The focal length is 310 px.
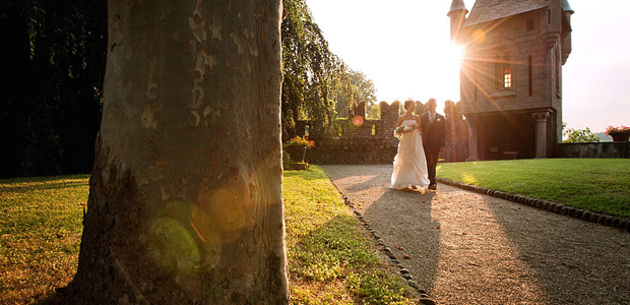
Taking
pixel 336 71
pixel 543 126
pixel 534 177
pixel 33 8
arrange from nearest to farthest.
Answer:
pixel 33 8
pixel 534 177
pixel 336 71
pixel 543 126

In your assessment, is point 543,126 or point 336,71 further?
point 543,126

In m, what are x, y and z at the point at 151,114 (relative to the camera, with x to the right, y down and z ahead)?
(-0.77, -0.18, 1.45)

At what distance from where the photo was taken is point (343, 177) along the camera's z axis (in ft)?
37.8

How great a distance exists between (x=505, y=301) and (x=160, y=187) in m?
2.54

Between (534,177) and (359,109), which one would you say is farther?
(359,109)

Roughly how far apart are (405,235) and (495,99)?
17824 mm

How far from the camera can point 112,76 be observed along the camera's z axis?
5.12 ft

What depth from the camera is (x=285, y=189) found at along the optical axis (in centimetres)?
713

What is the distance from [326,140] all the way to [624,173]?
13.9m

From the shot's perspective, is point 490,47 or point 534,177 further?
point 490,47

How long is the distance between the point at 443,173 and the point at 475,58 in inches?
464

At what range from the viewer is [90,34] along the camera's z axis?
25.8ft

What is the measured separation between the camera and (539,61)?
17.2 m

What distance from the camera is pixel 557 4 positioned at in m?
17.5

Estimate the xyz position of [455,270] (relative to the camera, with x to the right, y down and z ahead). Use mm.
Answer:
(1326, 1115, 2879)

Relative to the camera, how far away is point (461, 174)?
34.2 ft

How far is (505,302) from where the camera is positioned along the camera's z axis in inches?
90.8

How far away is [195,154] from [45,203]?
17.7ft

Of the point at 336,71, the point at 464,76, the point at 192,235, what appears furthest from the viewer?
the point at 464,76

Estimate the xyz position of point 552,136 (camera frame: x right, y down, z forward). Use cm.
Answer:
(1432, -95, 1845)

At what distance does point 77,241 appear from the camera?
10.7ft

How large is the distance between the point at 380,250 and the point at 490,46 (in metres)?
20.1
